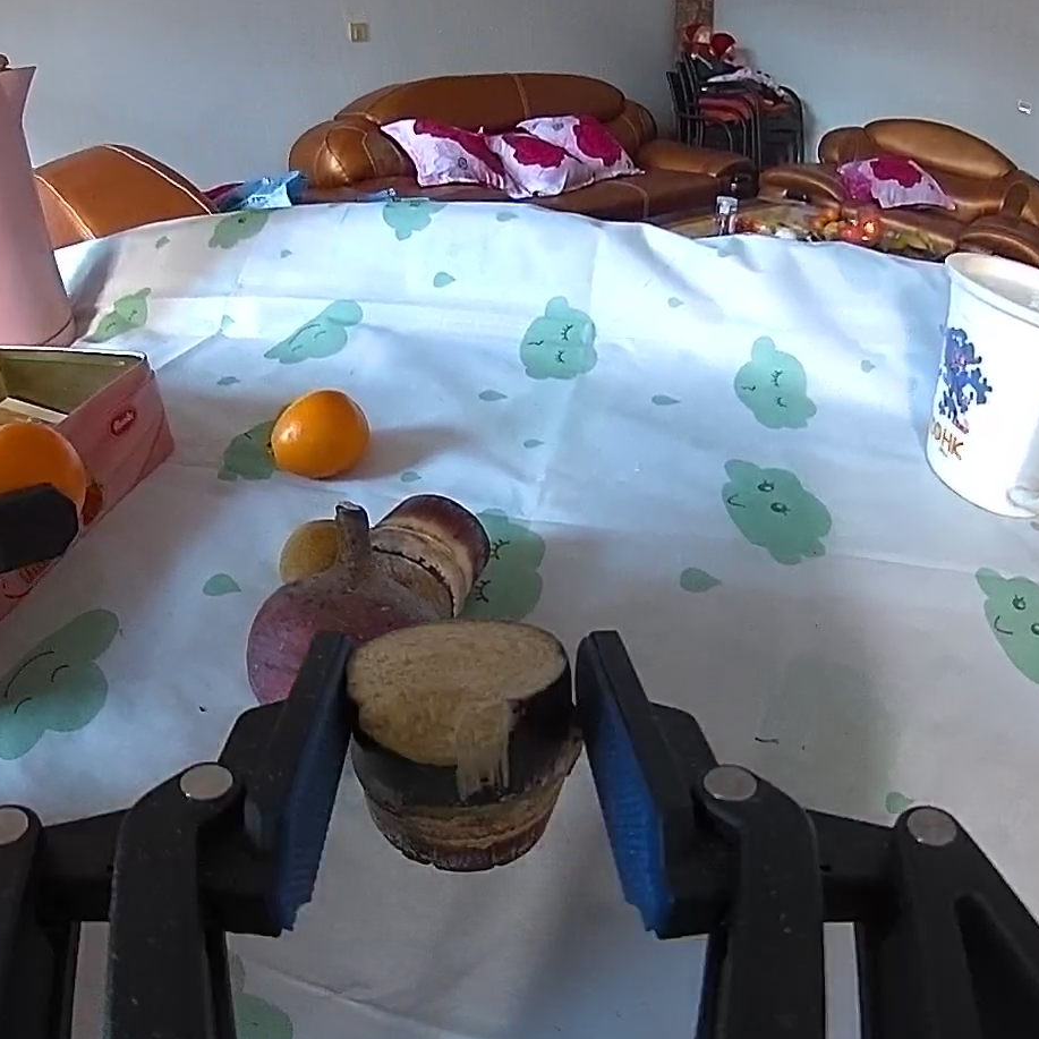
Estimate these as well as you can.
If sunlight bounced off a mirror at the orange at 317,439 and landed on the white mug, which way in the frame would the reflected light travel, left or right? Right
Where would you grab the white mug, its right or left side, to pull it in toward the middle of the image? Left
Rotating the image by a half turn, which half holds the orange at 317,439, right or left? Right
